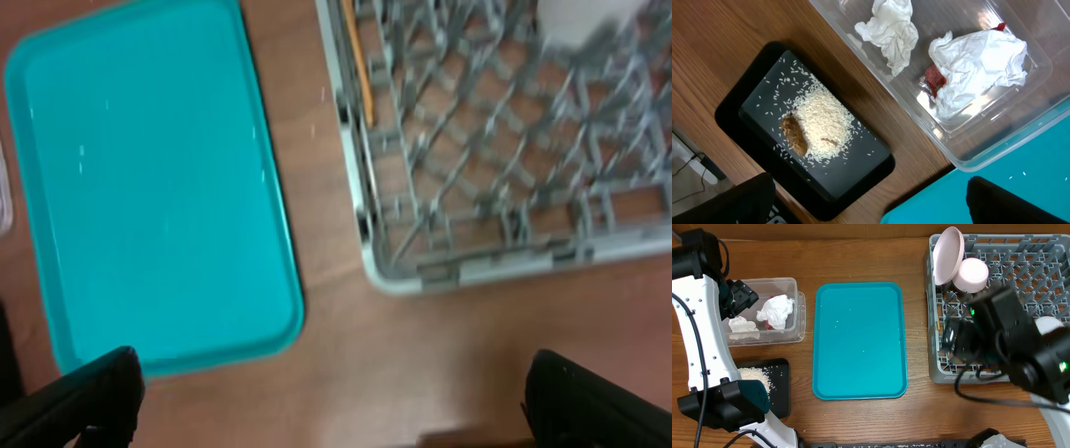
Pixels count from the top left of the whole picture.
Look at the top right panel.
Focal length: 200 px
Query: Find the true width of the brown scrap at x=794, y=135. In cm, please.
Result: Around 2.7 centimetres
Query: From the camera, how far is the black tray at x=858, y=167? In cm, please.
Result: Around 36.3 centimetres
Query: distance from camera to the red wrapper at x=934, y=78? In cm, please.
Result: Around 27.5 centimetres
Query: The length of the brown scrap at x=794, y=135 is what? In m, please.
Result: Around 0.073 metres
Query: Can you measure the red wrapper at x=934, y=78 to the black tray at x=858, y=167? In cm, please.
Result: Around 20.2 centimetres
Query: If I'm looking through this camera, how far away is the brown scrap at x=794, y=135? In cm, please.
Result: Around 34.4 centimetres
